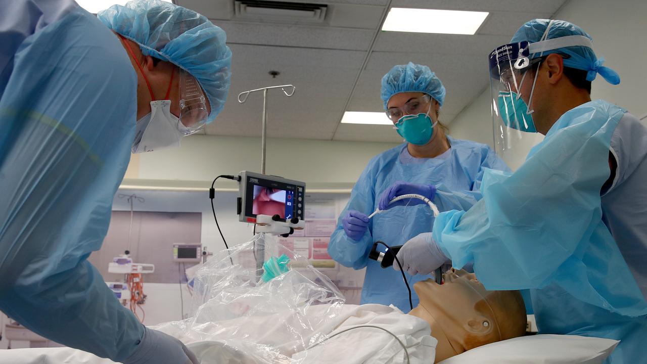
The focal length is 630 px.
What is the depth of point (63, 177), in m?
0.857
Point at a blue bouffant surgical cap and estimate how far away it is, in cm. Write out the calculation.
Location: (571, 52)
Edges: (526, 23), (619, 78)
Apparent size = sqrt((619 - 526)**2 + (78 - 23)**2) = 108 px
Actual size ~ 23.7 cm
Distance from the camera = focal length * actual size / apparent size = 630 * 23.7 / 108 = 138.2 cm
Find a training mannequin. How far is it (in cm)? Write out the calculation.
Location: (468, 313)
Edges: (411, 310), (525, 320)
Apparent size = sqrt((525 - 411)**2 + (320 - 310)**2) = 114 px
Actual size ~ 23.2 cm
Distance from the camera = focal length * actual size / apparent size = 630 * 23.2 / 114 = 128.2 cm
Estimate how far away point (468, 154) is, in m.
2.011
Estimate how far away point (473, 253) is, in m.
1.153
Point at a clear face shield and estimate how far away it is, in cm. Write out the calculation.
Location: (513, 101)
Edges: (512, 44), (513, 168)
Apparent size = sqrt((513 - 512)**2 + (168 - 44)**2) = 124 px
Actual size ~ 28.3 cm
Distance from the camera = focal length * actual size / apparent size = 630 * 28.3 / 124 = 143.8 cm
